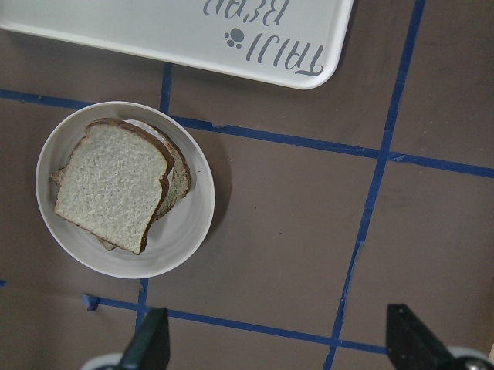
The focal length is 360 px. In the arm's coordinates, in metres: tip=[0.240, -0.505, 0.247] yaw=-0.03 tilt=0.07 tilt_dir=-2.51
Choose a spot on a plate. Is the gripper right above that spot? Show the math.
Plate: at (177, 234)
Where the gripper would land: (271, 201)
Gap right in the picture: about -0.109 m
Gap up in the picture: about -0.037 m
Picture right, in the arm's axes = (cos(yaw), sin(yaw)) = (cos(-0.03), sin(-0.03)) = (1.000, -0.030)
Picture up, in the arm's axes = (-sin(yaw), cos(yaw)) = (0.030, 1.000)
Move = gap right * picture right + gap up * picture up = -0.109 * (1.000, -0.030) + (-0.037) * (0.030, 1.000) = (-0.110, -0.034) m
New position = tip + move = (0.240, -0.505) + (-0.110, -0.034) = (0.130, -0.539) m
Length of the move = sqrt((-0.110)^2 + (-0.034)^2) = 0.115 m
Lined up (within 0.02 m)? 0.115 >= 0.02, so no
